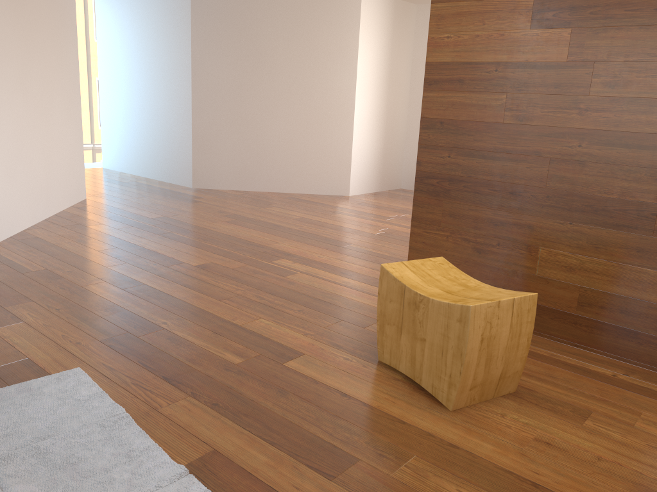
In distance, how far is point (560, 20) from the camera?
8.37 ft

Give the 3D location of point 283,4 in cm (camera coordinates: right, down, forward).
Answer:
(-49, -263, 618)

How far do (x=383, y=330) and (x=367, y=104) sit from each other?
183 inches

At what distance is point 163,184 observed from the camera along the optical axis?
22.4 ft

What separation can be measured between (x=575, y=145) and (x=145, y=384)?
83.3 inches

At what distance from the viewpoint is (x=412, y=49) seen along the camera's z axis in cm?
709

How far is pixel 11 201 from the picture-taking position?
4158mm

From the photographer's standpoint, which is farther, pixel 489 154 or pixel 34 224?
pixel 34 224

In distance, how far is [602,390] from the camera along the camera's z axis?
7.63 ft

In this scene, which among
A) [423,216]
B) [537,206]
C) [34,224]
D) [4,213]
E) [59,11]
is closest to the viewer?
[537,206]

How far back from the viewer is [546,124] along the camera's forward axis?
105 inches

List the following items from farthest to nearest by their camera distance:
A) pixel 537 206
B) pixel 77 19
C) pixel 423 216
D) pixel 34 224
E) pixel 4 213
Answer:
pixel 77 19, pixel 34 224, pixel 4 213, pixel 423 216, pixel 537 206

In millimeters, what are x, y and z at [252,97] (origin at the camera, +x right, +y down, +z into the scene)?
(-858, -1676, 6421)

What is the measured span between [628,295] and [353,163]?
439cm

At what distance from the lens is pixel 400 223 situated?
5.32 m

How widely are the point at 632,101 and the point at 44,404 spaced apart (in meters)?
2.60

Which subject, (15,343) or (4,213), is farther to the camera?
(4,213)

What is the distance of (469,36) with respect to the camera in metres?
2.84

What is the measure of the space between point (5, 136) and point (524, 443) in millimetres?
3903

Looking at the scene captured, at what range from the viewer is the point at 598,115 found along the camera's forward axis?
2.51 m

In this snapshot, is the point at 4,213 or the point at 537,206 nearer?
the point at 537,206

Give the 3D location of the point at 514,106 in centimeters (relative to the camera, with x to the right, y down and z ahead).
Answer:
(90, -67, 275)

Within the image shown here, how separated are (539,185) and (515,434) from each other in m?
1.26
